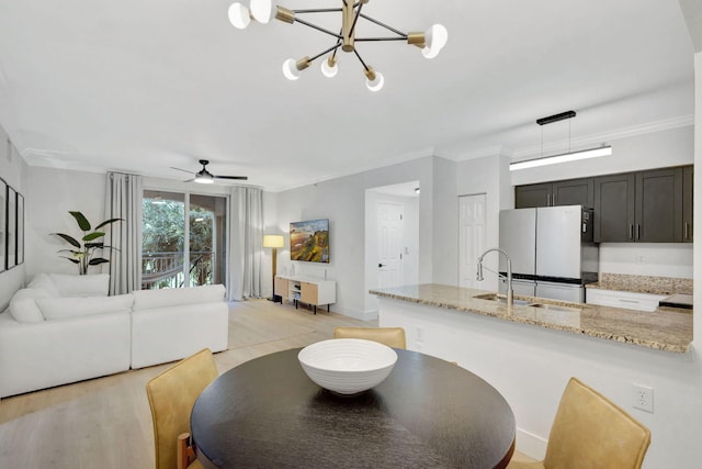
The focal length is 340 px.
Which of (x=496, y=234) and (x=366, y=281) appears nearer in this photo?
(x=496, y=234)

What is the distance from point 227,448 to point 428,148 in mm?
4199

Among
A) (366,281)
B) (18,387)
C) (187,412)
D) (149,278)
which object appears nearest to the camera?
(187,412)

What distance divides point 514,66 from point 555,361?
6.54ft

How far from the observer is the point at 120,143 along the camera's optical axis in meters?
4.40

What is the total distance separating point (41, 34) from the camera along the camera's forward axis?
2.05 metres

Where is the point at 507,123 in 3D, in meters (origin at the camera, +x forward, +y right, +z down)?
(3.54, 1.65, -1.17)

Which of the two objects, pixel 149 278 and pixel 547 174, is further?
pixel 149 278

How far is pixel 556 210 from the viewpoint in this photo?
12.6 feet

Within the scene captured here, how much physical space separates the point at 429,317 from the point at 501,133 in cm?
247

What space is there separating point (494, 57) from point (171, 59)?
223 centimetres

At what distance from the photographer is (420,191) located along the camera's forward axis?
4.68 m

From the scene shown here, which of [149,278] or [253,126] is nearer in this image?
[253,126]

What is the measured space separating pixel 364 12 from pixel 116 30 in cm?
150

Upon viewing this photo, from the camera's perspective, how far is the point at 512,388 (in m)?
2.10

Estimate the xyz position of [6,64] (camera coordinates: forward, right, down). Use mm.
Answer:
(2396, -2467, -1216)

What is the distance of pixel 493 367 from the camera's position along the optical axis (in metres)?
2.20

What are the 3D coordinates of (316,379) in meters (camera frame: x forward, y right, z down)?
(1.15, -0.12, 0.50)

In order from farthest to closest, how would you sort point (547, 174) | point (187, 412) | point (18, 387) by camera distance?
point (547, 174) > point (18, 387) > point (187, 412)

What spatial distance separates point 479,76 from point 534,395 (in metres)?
2.24

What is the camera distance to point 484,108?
10.3ft

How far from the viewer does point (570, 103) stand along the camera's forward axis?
302 cm

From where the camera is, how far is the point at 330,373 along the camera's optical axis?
1.10 meters
